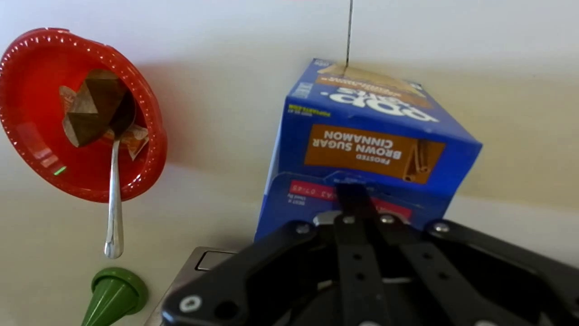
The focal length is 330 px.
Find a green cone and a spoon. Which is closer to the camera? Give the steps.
Green cone: at (116, 296), depth ≈ 39.5 cm
Spoon: at (114, 213), depth ≈ 29.5 cm
Depths: 29.5 < 39.5
Closer to the camera: spoon
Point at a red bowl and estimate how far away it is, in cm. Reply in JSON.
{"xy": [35, 136], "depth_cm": 30.1}
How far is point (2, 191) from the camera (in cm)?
38.5
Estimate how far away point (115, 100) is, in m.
0.30
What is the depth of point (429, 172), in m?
0.15
